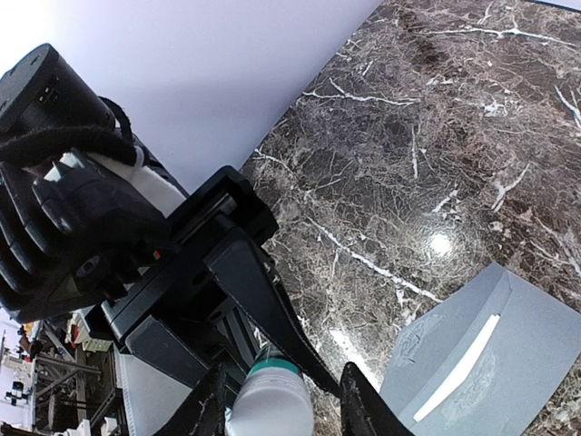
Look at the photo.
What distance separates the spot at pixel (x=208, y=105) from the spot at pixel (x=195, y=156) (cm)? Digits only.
11.8
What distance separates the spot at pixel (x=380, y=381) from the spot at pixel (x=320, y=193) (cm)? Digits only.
28.3
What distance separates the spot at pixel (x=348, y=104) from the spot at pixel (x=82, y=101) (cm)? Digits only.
46.7
